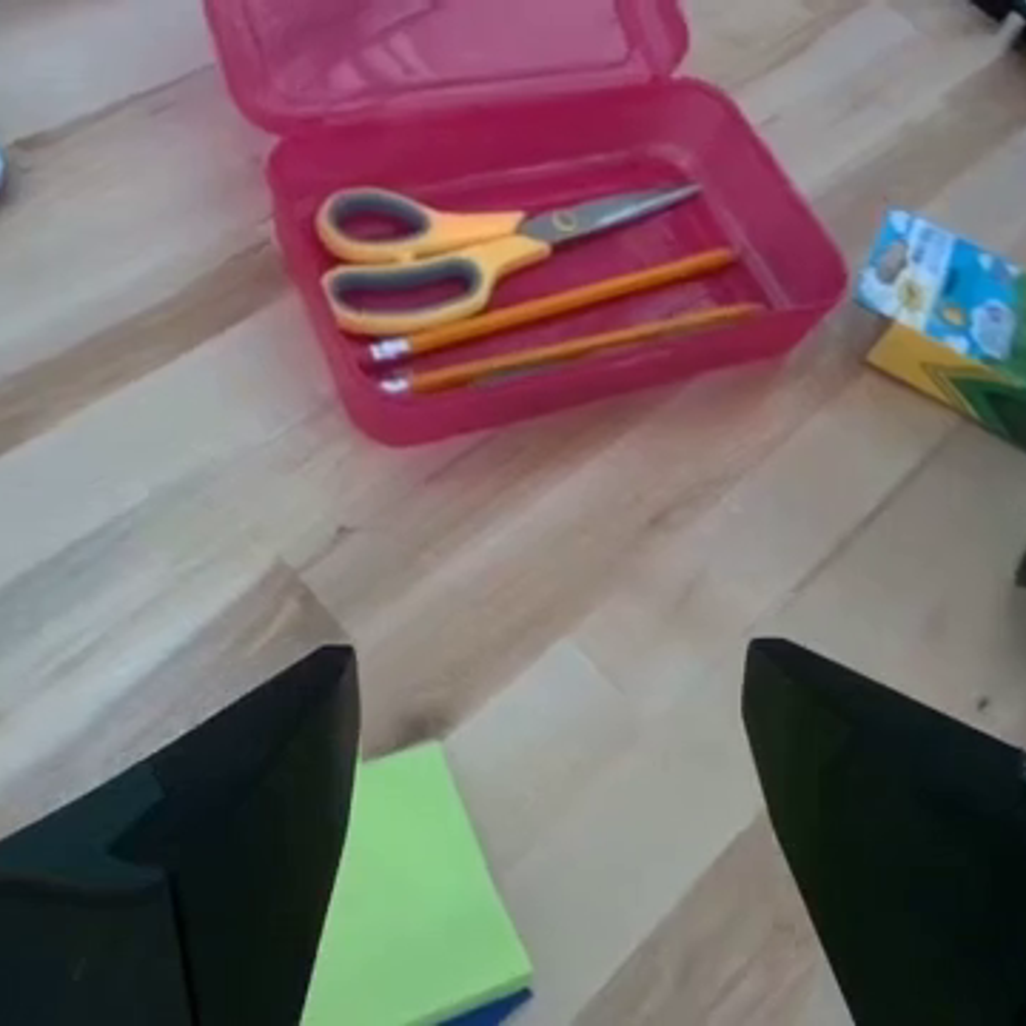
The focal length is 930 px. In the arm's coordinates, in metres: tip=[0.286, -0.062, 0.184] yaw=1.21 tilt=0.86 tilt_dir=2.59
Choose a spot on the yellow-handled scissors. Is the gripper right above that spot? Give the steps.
Yellow-handled scissors: pixel (468, 252)
Where the gripper would land: (369, 880)
Error right in the image ≈ 0.031 m
Error up in the image ≈ 0.251 m
Image right, in the arm's axes = (cos(yaw), sin(yaw)) = (cos(1.21), sin(1.21)) = (0.353, 0.936)
Image up, in the arm's axes = (-sin(yaw), cos(yaw)) = (-0.936, 0.353)
Move = error right × image right + error up × image up = 0.031 × (0.353, 0.936) + 0.251 × (-0.936, 0.353) = (-0.224, 0.118) m
New position = tip + move = (0.286, -0.062) + (-0.224, 0.118) = (0.062, 0.056) m
Length of the move = √((-0.224)² + 0.118²) = 0.253 m
Lined up (within 0.02 m)? 0.253 ≥ 0.02, so no
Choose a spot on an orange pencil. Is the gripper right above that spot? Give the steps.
Orange pencil: pixel (468, 371)
Where the gripper would land: (369, 880)
Error right in the image ≈ 0.032 m
Error up in the image ≈ 0.192 m
Image right, in the arm's axes = (cos(yaw), sin(yaw)) = (cos(1.21), sin(1.21)) = (0.353, 0.936)
Image up, in the arm's axes = (-sin(yaw), cos(yaw)) = (-0.936, 0.353)
Move = error right × image right + error up × image up = 0.032 × (0.353, 0.936) + 0.192 × (-0.936, 0.353) = (-0.168, 0.098) m
New position = tip + move = (0.286, -0.062) + (-0.168, 0.098) = (0.118, 0.036) m
Length of the move = √((-0.168)² + 0.098²) = 0.194 m
Lined up (within 0.02 m)? 0.194 ≥ 0.02, so no
